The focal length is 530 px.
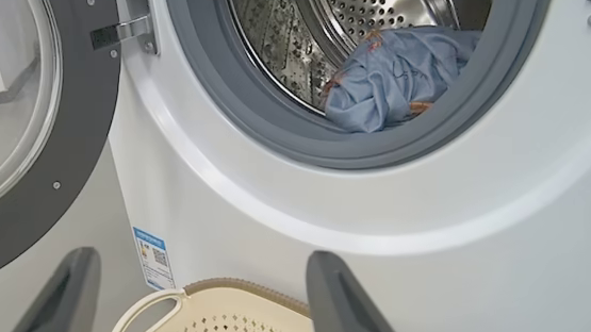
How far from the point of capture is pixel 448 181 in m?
0.45

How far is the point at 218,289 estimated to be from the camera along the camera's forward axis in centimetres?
60.0

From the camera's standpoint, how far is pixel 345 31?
30.13 inches

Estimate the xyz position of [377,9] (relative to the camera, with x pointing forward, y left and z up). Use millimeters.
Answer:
(751, -108, 213)

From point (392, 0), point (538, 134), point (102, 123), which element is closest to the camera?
point (538, 134)

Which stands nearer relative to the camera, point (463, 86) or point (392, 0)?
point (463, 86)

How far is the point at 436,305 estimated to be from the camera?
0.48 metres

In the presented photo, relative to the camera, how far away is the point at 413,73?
53.4cm

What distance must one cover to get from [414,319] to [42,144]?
388 millimetres

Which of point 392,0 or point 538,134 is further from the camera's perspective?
point 392,0

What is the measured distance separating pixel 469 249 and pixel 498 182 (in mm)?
59

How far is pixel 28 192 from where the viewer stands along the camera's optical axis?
1.561 ft

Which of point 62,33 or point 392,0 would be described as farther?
point 392,0

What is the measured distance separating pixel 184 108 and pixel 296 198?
15.9 cm

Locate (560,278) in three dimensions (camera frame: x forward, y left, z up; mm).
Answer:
(413, -186, -81)

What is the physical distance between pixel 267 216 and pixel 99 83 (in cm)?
22.5

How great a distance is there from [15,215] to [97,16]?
0.703 feet

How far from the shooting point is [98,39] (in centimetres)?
50.1

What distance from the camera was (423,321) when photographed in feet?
1.64

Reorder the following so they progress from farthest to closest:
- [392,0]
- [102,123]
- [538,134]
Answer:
1. [392,0]
2. [102,123]
3. [538,134]

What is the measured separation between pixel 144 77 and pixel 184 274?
276 mm

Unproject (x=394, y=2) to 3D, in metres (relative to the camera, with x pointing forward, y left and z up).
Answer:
(0.746, -0.129, 0.219)

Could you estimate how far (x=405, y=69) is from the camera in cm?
53.2
